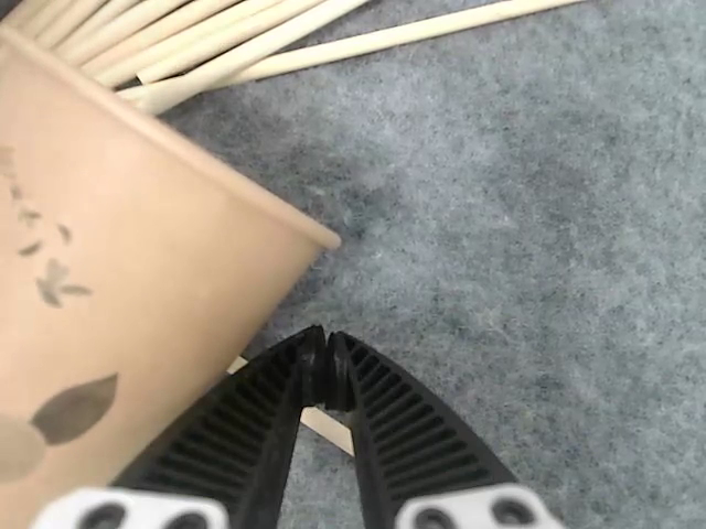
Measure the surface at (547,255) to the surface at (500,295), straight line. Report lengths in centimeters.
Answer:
2.1
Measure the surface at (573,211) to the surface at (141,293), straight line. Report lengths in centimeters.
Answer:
13.8
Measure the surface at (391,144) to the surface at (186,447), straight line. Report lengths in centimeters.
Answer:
11.0
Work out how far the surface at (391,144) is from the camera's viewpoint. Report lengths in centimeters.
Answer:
16.1
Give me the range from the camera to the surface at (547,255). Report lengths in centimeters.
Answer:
16.4
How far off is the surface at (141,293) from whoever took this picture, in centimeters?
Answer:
8.7
